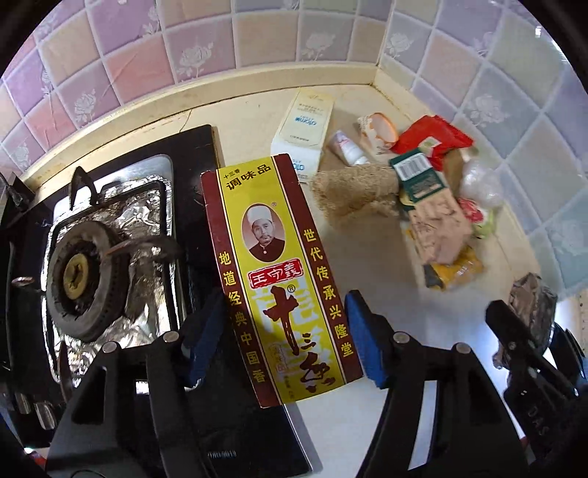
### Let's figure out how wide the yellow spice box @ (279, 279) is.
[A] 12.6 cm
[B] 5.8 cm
[B]

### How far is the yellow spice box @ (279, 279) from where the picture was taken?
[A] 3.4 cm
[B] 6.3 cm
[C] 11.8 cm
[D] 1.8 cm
[C]

